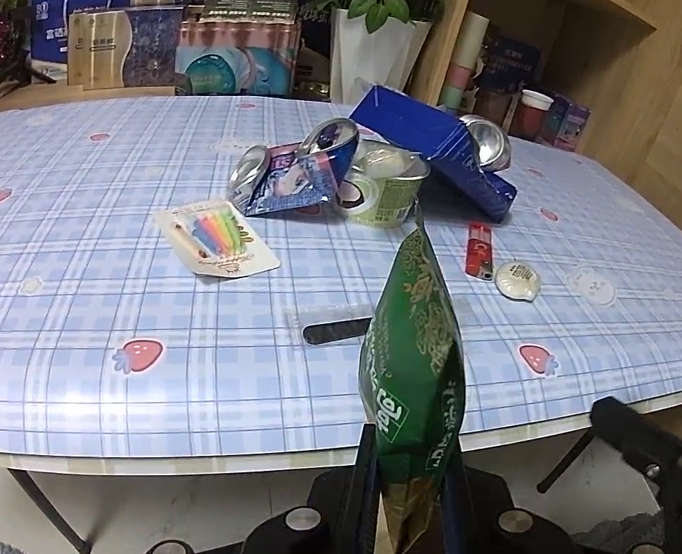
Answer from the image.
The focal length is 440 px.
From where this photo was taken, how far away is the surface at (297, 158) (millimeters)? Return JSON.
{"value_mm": 373}

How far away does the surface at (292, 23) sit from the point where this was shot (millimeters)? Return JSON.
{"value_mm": 615}

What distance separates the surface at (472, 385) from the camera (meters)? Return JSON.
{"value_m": 0.256}

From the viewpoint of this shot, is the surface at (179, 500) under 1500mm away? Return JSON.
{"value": true}

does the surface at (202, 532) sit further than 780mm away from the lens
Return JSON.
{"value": false}

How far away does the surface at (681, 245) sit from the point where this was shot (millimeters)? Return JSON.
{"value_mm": 550}

